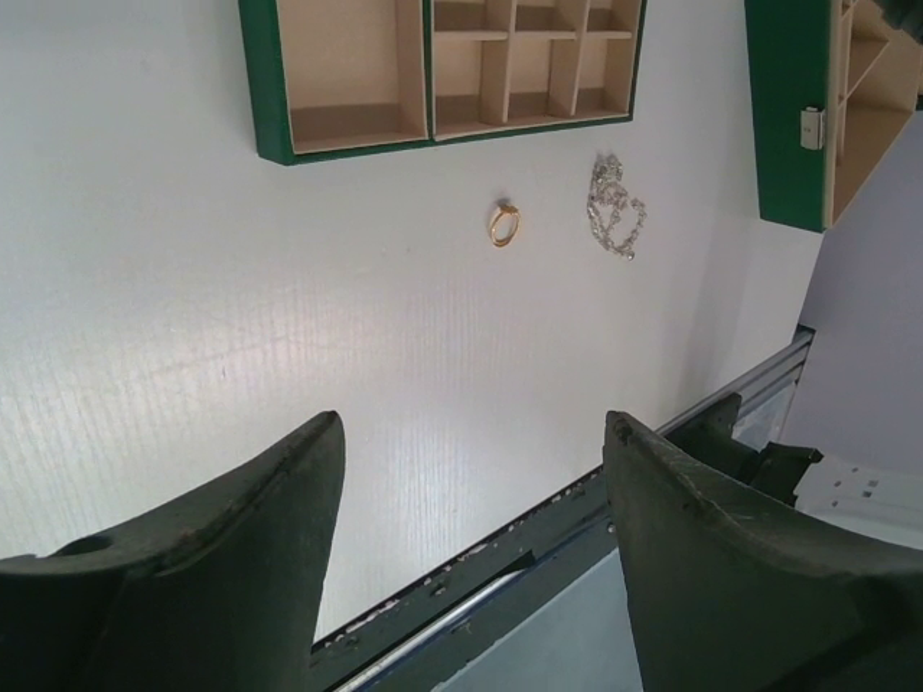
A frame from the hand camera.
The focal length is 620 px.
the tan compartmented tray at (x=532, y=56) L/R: Right.
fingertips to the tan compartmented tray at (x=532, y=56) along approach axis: 23.0 cm.
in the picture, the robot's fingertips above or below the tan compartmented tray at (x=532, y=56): Below.
